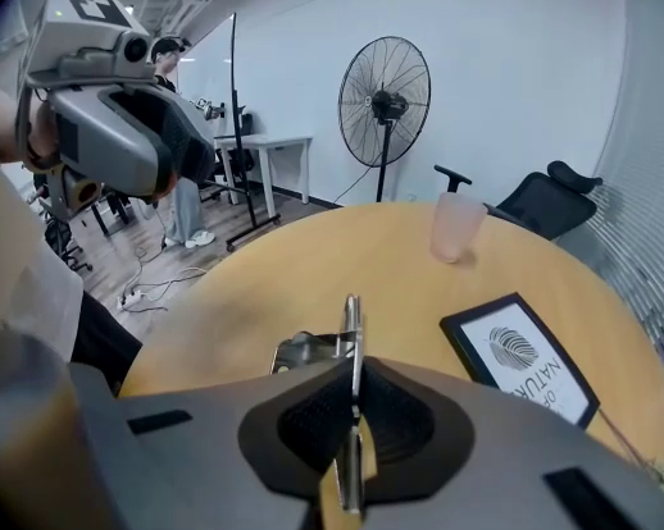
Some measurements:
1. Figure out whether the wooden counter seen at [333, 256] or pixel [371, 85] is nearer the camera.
The wooden counter seen at [333, 256].
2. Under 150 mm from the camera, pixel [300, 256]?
No.
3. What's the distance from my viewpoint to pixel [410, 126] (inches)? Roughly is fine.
36 in.
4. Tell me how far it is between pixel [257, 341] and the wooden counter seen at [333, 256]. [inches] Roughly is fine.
6 in.
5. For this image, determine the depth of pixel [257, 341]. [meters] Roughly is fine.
0.20 m.
